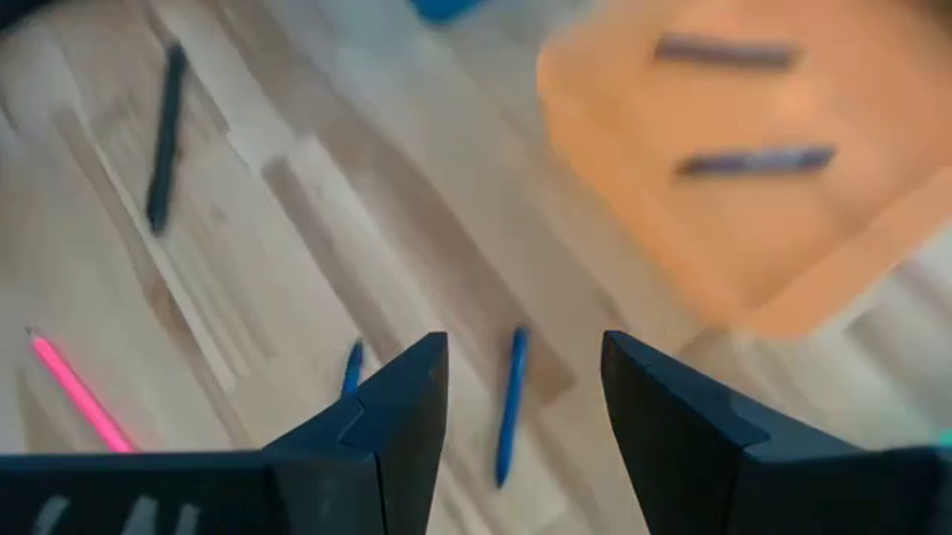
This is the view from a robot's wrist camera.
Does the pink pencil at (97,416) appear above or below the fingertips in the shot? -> Below.
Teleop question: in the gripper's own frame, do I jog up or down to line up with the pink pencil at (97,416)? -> Down.
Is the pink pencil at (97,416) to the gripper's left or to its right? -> Left.
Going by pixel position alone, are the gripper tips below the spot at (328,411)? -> No.
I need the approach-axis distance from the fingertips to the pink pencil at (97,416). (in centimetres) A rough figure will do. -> ~14 cm.
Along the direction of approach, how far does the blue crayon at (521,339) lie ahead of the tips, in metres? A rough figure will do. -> ~0.15 m.
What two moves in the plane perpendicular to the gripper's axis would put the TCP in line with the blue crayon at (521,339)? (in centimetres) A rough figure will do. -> Right by 1 cm, then down by 8 cm.
